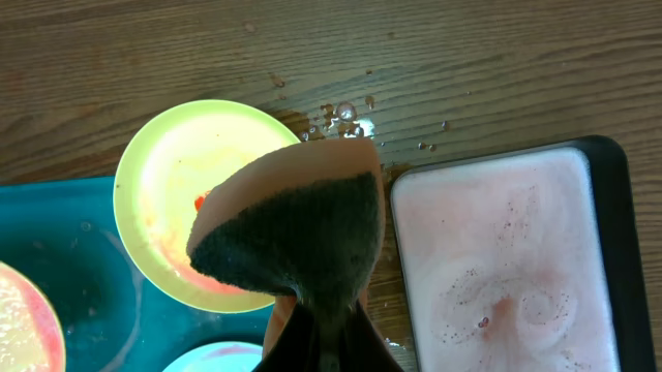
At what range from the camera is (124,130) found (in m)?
0.32

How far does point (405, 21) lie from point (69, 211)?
1.204 ft

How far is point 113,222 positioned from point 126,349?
0.13 meters

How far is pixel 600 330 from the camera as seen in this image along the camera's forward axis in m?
0.30

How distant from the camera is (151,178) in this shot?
29.5cm

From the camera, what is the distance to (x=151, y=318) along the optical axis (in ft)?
1.06

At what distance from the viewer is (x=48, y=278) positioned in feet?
1.07

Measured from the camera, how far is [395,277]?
31.4 cm

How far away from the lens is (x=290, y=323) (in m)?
0.07

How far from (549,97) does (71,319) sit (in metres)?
0.50

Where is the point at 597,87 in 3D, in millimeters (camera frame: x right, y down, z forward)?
(240, -87, 297)

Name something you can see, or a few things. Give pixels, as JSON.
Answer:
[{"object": "dark sponge", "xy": [295, 238]}]

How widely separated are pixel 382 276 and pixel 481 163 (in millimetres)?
137

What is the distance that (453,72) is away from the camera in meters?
0.30

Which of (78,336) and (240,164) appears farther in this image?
(78,336)

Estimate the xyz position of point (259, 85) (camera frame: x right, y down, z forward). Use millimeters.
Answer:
(-65, -93, 313)
